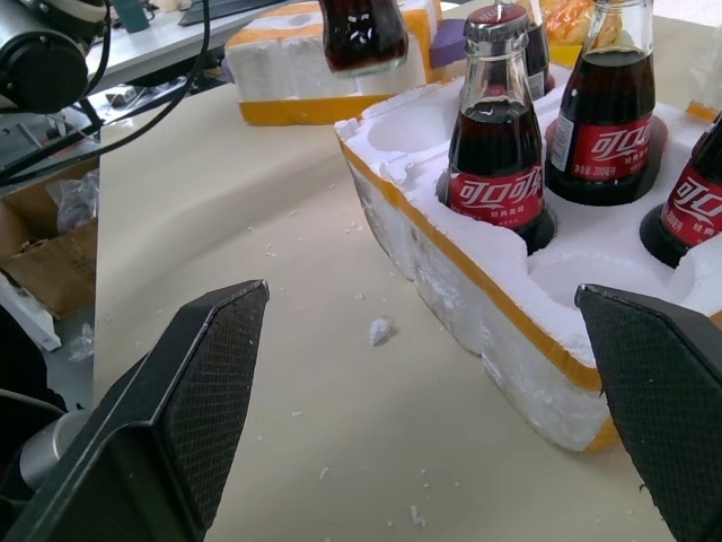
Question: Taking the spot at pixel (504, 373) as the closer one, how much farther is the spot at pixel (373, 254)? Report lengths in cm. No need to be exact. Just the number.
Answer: 13

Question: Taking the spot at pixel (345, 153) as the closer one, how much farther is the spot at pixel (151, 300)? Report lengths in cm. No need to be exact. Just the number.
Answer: 6

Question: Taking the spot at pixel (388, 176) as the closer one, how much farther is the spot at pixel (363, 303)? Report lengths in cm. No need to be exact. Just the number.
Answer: 6

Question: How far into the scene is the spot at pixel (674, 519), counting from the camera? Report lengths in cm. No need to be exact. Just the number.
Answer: 7

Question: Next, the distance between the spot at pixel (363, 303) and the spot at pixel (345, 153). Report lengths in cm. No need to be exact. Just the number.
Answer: 11

